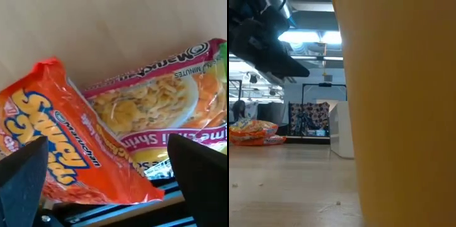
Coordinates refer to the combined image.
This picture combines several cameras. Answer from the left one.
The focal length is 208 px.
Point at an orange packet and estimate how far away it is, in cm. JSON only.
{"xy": [55, 151], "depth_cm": 15.5}
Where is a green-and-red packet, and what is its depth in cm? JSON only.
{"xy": [168, 108], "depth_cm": 14.5}
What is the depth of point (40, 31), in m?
0.165
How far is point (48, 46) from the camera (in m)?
0.169
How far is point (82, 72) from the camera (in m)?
0.176
